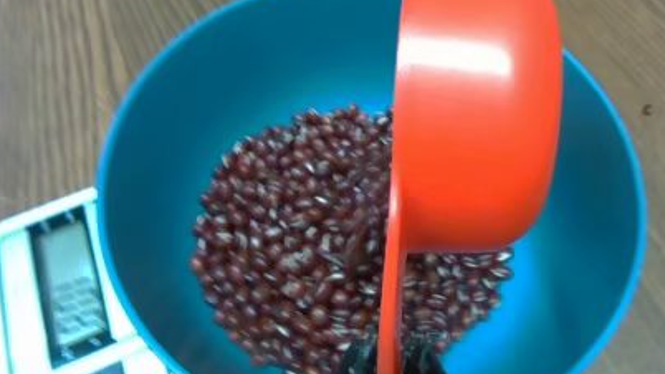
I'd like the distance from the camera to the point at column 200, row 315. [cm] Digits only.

18.4

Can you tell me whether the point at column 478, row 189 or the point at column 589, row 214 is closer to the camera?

point at column 478, row 189

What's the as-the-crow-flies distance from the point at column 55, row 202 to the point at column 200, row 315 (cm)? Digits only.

11.2

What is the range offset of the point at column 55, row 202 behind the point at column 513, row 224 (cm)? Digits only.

15.7

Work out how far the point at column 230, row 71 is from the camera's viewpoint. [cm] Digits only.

21.3

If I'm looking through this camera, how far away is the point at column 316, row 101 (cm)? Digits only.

24.4

